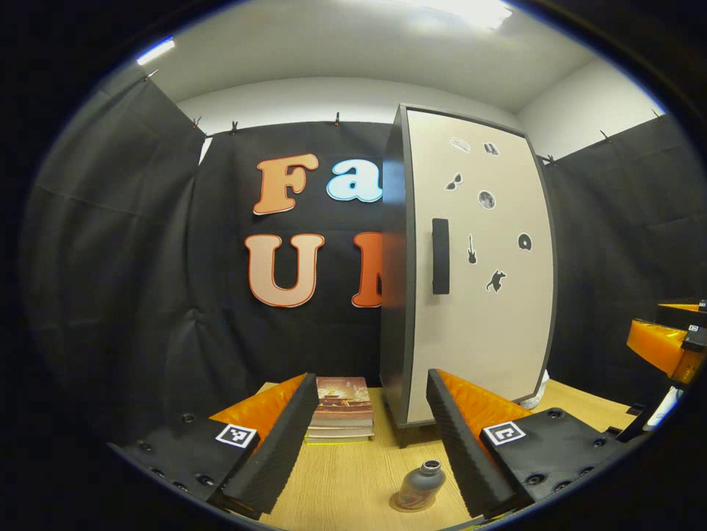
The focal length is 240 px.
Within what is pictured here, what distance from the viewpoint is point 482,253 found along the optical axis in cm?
42.2

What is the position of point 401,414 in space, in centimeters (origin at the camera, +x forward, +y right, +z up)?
(41.0, 9.8, -36.9)

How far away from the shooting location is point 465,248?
0.422 metres

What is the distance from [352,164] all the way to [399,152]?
1.694 feet

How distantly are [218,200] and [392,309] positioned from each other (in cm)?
87.9

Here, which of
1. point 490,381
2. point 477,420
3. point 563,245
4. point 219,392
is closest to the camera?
point 477,420

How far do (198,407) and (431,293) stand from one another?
1.017 m

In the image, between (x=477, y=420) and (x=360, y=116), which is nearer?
(x=477, y=420)

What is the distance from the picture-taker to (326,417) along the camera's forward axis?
1.499 feet

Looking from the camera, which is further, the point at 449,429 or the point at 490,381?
the point at 490,381

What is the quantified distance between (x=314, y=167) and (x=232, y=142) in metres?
0.495

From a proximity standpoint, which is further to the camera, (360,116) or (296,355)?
(360,116)

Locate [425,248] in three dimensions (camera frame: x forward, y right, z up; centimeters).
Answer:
(42.2, 13.3, 3.7)

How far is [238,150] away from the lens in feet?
3.029

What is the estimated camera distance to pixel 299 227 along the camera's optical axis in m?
0.906

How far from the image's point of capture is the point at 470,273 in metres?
0.419

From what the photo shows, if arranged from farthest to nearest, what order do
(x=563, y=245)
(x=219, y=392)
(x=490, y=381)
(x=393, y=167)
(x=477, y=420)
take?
(x=563, y=245) > (x=219, y=392) > (x=393, y=167) > (x=490, y=381) > (x=477, y=420)

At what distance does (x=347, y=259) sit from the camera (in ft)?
2.926

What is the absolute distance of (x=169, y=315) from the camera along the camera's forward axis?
66.3 cm

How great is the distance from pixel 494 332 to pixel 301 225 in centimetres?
78.2

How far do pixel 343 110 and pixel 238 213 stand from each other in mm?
800

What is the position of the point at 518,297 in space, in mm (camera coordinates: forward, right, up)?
(416, 355, -78)

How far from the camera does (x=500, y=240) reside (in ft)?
1.391
